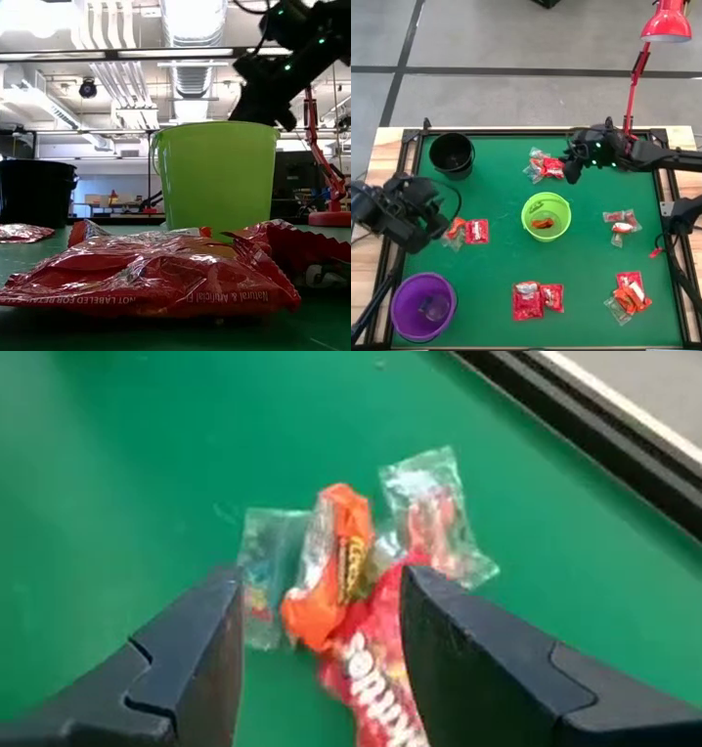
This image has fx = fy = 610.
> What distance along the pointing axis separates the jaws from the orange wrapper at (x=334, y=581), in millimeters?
140 mm along the approach axis.
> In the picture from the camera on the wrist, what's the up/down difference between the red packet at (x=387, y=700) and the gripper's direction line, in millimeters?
Jog 103 mm down.
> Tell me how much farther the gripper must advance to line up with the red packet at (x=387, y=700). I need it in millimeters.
Approx. 99 mm.
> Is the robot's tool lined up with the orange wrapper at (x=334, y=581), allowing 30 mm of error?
no
